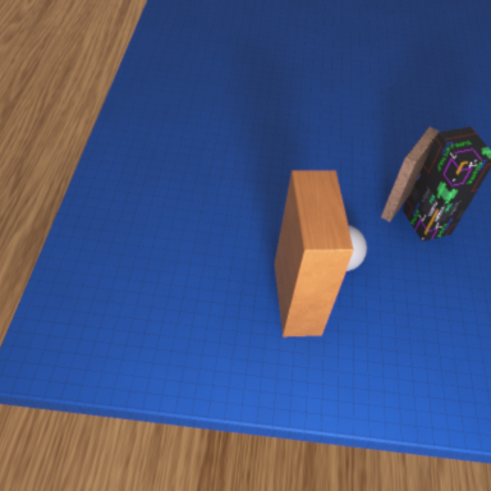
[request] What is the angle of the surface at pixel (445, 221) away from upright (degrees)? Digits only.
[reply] 0
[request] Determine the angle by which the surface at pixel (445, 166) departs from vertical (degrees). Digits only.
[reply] 0
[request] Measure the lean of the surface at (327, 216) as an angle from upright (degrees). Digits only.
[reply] 90
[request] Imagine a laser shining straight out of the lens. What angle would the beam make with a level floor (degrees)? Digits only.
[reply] 53
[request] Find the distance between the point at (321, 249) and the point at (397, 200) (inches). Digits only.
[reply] 9.9
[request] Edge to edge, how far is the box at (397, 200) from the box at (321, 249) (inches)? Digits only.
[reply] 5.1
